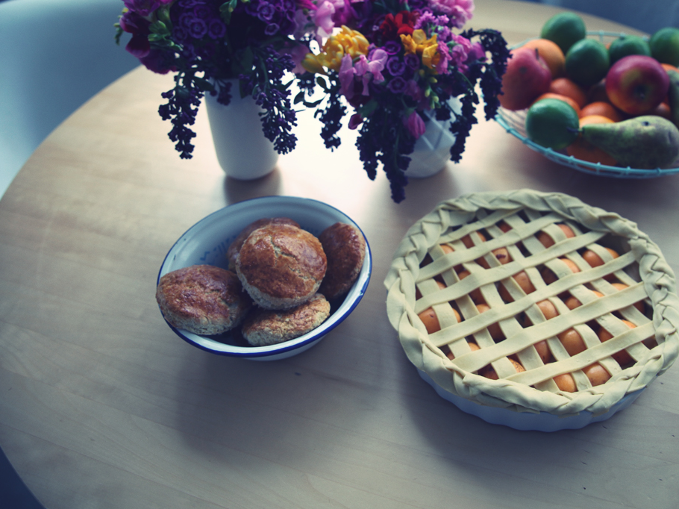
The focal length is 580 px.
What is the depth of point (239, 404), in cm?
52.9
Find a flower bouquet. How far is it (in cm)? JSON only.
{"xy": [400, 66], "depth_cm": 56.6}
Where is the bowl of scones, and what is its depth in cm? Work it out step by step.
Position in the image: (264, 277)
Edges: (159, 305), (368, 250)
Size in the image = sqrt((368 - 159)**2 + (305 - 250)**2) = 216 px
Actual size ~ 19.7 cm
Depth = focal length * actual size / size in the image = 580 * 19.7 / 216 = 52.9 cm
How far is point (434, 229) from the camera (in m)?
0.61
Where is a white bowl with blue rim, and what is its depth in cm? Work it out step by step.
Position in the image: (213, 254)
Edges: (167, 254), (367, 286)
Size in the image = sqrt((367 - 167)**2 + (286 - 254)**2) = 203 px
Actual size ~ 20.4 cm
Depth = focal length * actual size / size in the image = 580 * 20.4 / 203 = 58.3 cm
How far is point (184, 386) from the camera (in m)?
0.54
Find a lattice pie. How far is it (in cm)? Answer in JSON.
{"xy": [533, 303], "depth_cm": 56.2}
